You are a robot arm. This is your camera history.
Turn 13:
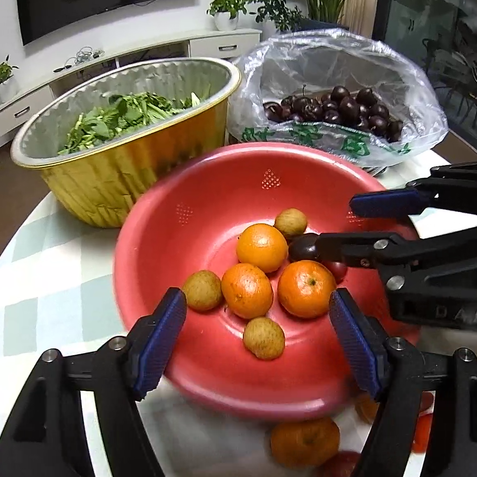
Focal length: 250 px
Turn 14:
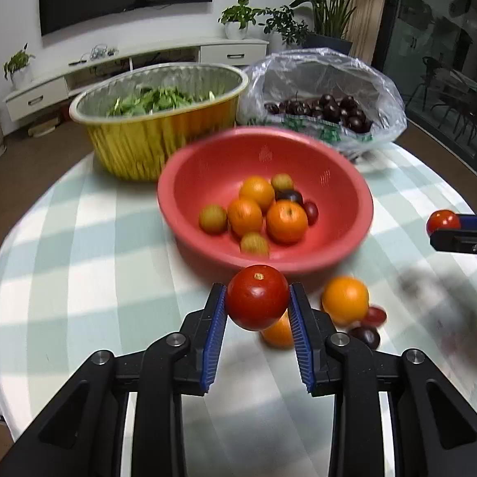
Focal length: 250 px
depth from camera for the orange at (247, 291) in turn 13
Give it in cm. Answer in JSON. {"answer_cm": 14.7}
